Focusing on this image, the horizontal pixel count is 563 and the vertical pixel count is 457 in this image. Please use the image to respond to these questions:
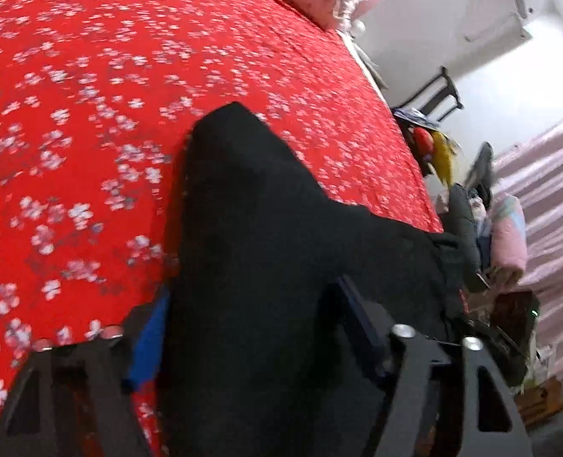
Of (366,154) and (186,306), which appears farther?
(366,154)

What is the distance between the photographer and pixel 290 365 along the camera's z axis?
0.093 m

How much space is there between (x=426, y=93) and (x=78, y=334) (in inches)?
91.92

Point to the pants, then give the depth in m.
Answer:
(260,234), 0.106 m

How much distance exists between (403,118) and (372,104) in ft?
3.330

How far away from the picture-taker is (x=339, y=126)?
15.60 inches

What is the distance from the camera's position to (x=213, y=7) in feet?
0.974

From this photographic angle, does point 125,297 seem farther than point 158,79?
No

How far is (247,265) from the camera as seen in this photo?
0.326ft

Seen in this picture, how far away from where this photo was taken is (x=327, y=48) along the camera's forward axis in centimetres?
69.5

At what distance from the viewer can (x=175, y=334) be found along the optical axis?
9.0 cm

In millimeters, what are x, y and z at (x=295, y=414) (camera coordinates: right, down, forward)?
(7, 74, 85)

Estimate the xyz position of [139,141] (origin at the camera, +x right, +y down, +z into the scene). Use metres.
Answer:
(-0.086, -0.052, 0.135)

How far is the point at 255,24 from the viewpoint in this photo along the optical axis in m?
0.374

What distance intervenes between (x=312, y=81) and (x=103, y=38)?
1.153ft

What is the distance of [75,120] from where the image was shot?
0.106m

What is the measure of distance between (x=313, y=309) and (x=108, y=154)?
0.133 m

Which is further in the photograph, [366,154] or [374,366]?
[366,154]

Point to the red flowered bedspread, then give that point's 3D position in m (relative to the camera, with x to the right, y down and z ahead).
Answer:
(48,107), at (-0.134, -0.069, 0.093)
